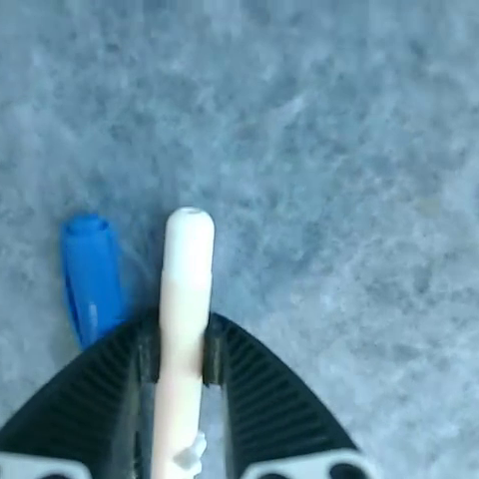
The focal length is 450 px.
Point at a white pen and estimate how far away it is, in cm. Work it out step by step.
Pixel: (183, 299)
Endpoints: (160, 342), (202, 345)
Size in pixels = sqrt((202 - 160)^2 + (345 - 342)^2) = 42 px
True size ≈ 1.1 cm
Distance from the camera = focal length * true size / size in pixels = 450 * 1.1 / 42 = 11.8 cm
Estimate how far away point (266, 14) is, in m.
0.091
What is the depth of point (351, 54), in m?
0.094
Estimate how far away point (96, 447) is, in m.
0.079
